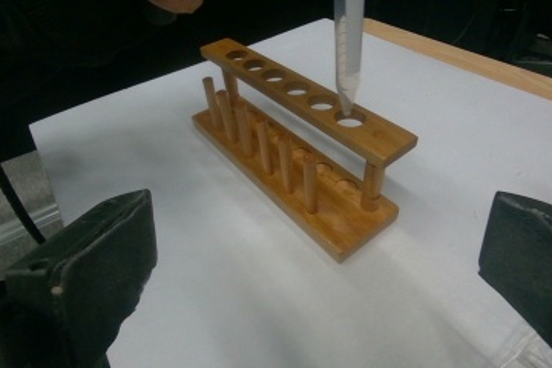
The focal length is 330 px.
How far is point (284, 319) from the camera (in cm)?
22.6
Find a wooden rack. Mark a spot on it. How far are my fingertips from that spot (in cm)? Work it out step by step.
Where the fingertips would meet: pixel (309, 203), depth ≈ 11.2 cm
Wooden rack: pixel (335, 203), depth ≈ 27.7 cm
Ahead = object depth − fingertip depth = 27.7 − 11.2 = 16.5 cm
Right of the fingertips ≈ 3.4 cm
Down from the fingertips ≈ 1.0 cm
Total distance = √(ahead² + right² + down²) = √(16.5² + 3.4² + 1.0²) = 16.9 cm
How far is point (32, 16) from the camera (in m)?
0.20
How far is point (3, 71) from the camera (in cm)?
22.7
